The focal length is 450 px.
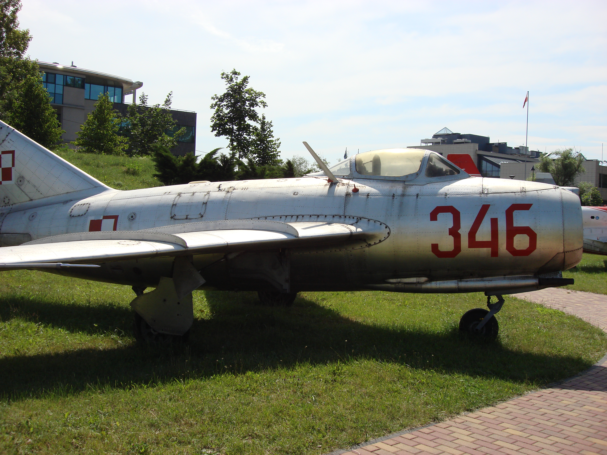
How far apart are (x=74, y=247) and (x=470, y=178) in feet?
20.0

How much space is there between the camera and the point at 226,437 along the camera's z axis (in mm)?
3996

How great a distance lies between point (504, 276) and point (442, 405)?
2865 mm

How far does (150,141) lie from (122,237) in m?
40.2

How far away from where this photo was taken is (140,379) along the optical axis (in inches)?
214

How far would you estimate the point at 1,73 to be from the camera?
25.8 meters

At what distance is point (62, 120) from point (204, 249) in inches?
2374

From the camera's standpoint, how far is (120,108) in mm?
59469

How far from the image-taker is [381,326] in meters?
8.24

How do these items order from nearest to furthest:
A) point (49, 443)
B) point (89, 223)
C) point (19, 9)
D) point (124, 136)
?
1. point (49, 443)
2. point (89, 223)
3. point (19, 9)
4. point (124, 136)

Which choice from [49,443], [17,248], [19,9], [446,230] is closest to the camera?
[49,443]

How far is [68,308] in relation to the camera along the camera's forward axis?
28.7 ft

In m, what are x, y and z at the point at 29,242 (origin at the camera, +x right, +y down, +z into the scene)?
(-3.98, 0.22, 6.56)

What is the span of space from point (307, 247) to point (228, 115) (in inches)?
863

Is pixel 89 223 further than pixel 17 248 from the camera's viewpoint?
Yes

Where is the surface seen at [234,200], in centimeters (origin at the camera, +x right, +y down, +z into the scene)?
(-123, -48, 806)

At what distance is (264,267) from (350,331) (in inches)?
73.8

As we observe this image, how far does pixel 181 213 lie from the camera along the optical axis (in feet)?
27.1

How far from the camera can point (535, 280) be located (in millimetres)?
6773

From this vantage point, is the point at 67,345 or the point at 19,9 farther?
the point at 19,9

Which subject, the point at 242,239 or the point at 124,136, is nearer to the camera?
the point at 242,239

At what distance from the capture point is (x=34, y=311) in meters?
8.30

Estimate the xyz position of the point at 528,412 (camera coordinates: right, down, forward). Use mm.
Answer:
(2371, 1951, 4754)
